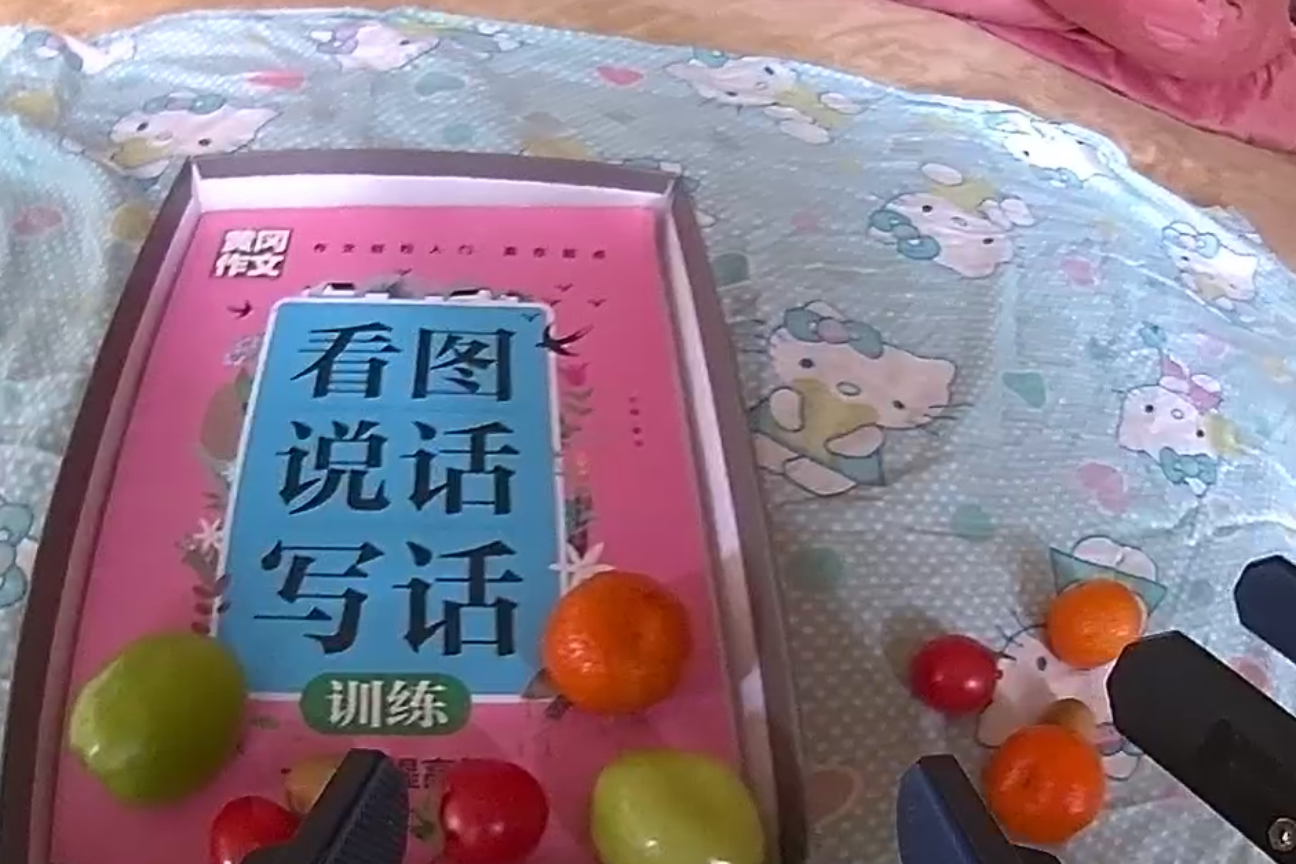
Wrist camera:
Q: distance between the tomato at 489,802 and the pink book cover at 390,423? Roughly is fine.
~15 centimeters.

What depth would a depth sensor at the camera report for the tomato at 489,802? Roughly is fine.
~21 centimeters.

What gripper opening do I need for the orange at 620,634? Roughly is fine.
~4 centimeters.

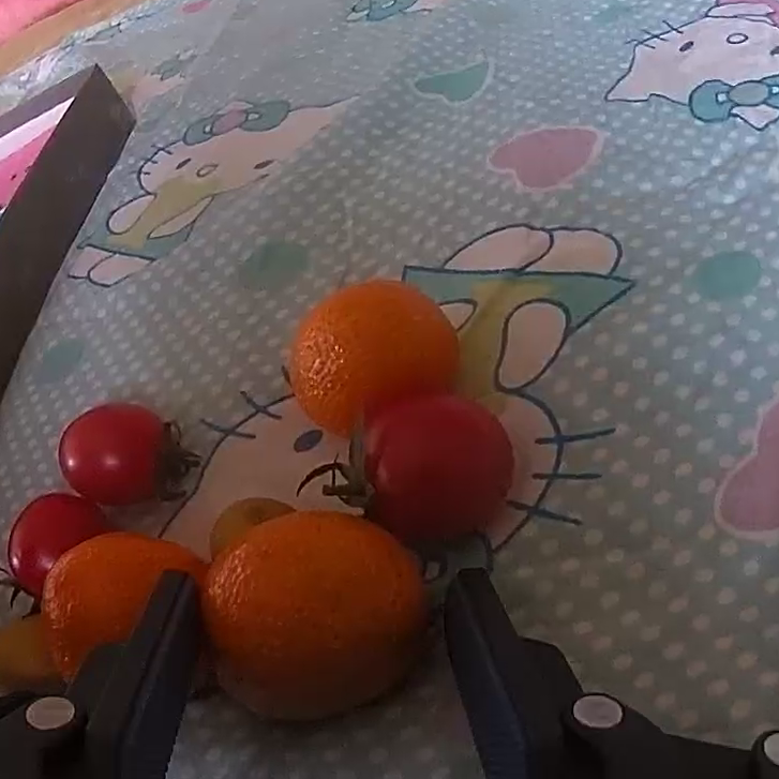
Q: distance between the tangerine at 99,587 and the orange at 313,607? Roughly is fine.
~5 centimeters.

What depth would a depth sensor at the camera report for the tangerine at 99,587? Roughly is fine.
~13 centimeters.

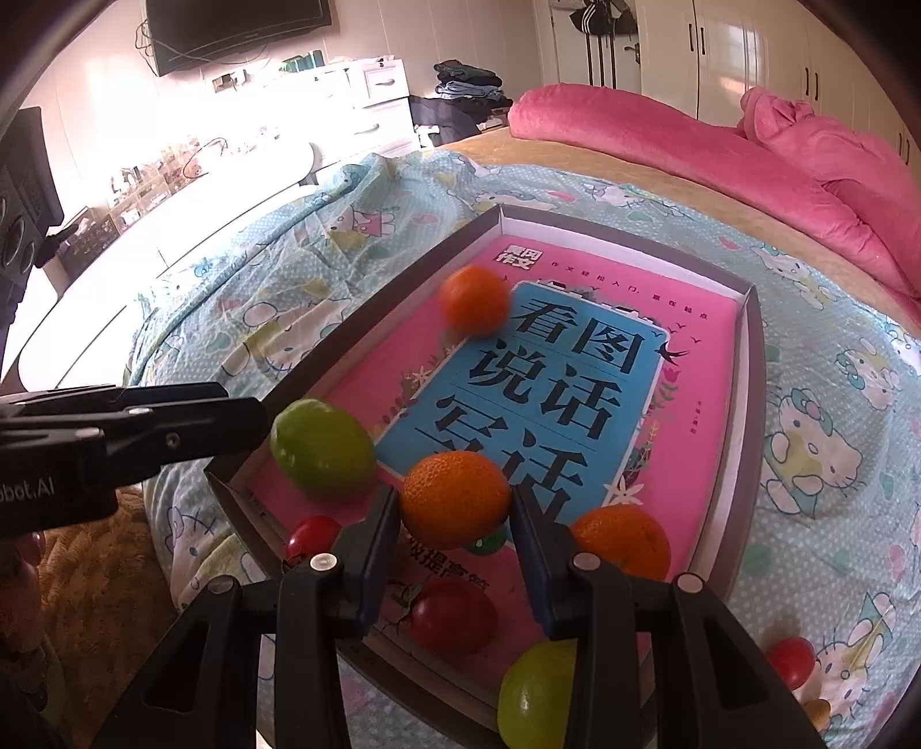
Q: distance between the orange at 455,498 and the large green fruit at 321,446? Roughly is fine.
~7 centimeters.

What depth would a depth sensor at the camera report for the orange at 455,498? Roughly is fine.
~10 centimeters.

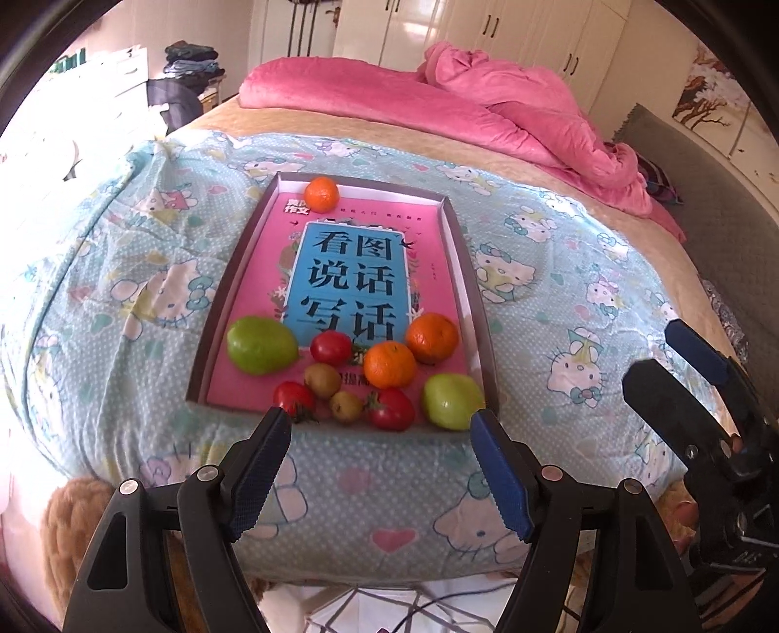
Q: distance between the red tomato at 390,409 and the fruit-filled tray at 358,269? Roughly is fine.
~15 centimeters.

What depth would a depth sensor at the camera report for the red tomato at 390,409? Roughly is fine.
~19 centimeters.

